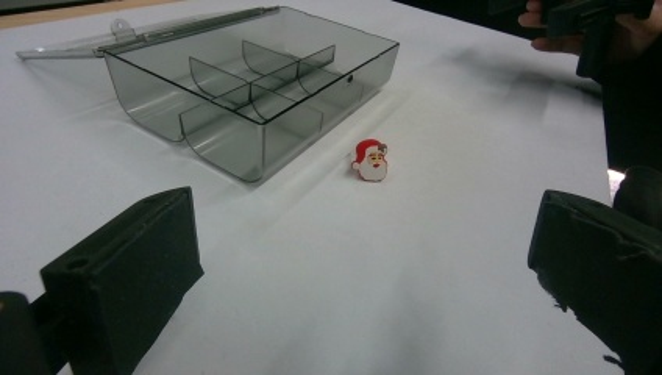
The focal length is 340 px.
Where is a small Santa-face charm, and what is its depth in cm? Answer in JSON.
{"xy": [369, 164], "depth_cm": 20.9}
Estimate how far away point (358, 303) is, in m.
0.152
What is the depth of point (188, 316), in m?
0.137
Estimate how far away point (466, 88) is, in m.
0.354
